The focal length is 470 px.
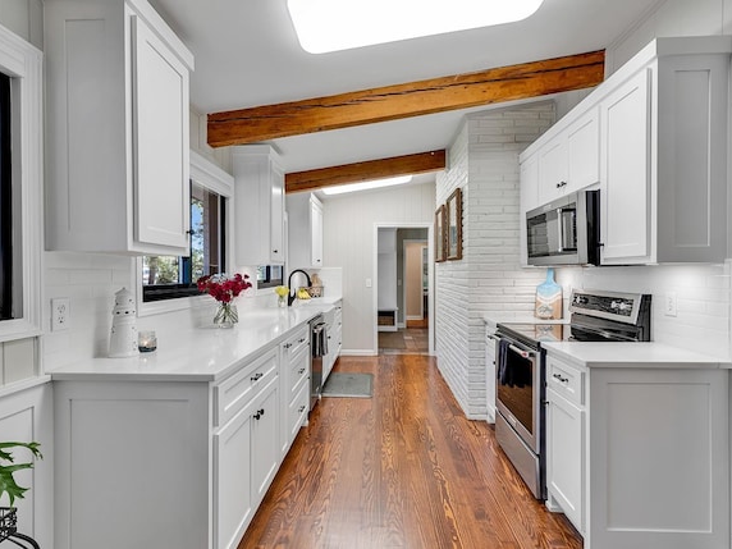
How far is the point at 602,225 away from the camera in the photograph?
2.49m

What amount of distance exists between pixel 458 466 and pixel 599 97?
2.29m

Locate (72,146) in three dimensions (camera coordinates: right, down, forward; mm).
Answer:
(-1063, -463, 1678)

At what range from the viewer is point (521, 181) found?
381 cm

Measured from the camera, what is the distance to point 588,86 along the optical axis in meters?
3.09

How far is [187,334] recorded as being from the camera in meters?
2.82

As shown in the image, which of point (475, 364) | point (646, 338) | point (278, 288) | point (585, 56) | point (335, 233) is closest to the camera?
point (646, 338)

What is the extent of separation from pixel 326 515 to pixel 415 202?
496cm

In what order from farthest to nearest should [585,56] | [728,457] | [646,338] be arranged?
[585,56] > [646,338] > [728,457]

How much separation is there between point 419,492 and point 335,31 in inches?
96.2

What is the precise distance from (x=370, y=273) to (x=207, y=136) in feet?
12.8

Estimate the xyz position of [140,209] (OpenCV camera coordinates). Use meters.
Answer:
(-0.84, -0.24, 1.73)

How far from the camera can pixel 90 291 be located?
192 centimetres

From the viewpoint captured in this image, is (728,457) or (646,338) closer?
(728,457)

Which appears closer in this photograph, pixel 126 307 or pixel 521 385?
pixel 126 307

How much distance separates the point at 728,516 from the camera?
77.8 inches

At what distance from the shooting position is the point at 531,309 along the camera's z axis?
12.7ft

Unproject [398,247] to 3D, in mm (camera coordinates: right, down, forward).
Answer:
(692, -575, 9967)

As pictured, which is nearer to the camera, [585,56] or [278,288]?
[585,56]

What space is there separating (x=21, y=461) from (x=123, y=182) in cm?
102

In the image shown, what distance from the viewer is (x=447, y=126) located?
166 inches

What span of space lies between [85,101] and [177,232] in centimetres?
61

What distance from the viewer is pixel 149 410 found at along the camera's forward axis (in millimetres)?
1701
